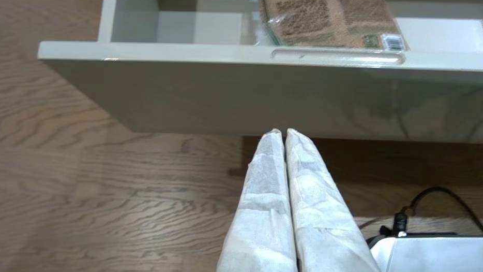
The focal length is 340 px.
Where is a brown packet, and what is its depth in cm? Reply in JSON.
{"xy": [325, 10], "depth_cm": 48.8}
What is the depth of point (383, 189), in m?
0.91
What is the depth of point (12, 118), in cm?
96.2
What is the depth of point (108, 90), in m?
0.39
